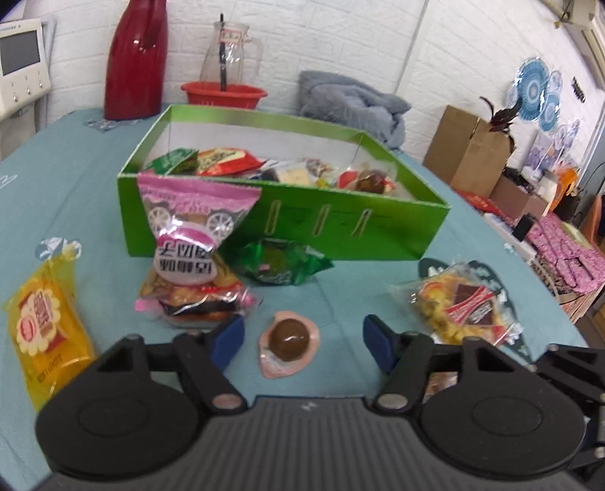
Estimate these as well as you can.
What's the depth of the green packet @ <284, 260> in this frame (centimeters)?
19.3 centimetres.

How far away does the red thermos @ <134, 60> sit from the point where this was shot (centimeters)?
35.7 centimetres.

Measure the straight-line distance from the green box @ <340, 234> to the surface at <310, 179>. In centimeters, please.
6.1 centimetres.

Estimate how far the red thermos @ <134, 60> lies from the green packet @ <284, 260> in the physical scene. In centimeters, please.
50.9 centimetres.

